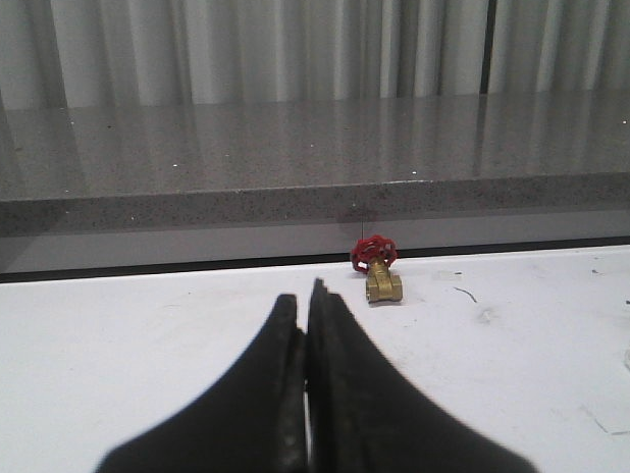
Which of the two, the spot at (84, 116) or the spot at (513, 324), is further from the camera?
spot at (84, 116)
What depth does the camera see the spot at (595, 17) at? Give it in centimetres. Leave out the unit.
112.7
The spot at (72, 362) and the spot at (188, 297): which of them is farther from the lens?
spot at (188, 297)
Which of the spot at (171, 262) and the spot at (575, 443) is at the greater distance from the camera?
spot at (171, 262)
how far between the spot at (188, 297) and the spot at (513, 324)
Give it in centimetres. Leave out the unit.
32.0
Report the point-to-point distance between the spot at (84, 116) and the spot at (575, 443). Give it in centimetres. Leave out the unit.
98.8
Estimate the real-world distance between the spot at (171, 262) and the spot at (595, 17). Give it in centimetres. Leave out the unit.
110.3
